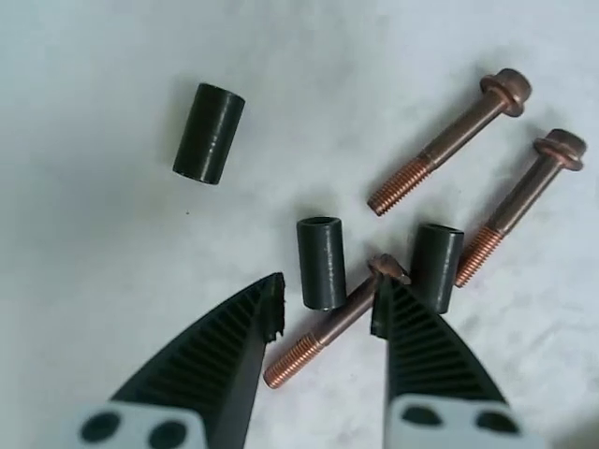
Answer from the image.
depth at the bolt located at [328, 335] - 17.3 cm
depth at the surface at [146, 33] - 15.9 cm
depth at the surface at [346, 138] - 17.4 cm
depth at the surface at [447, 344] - 9.9 cm
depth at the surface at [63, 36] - 15.6 cm
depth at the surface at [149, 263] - 17.2 cm
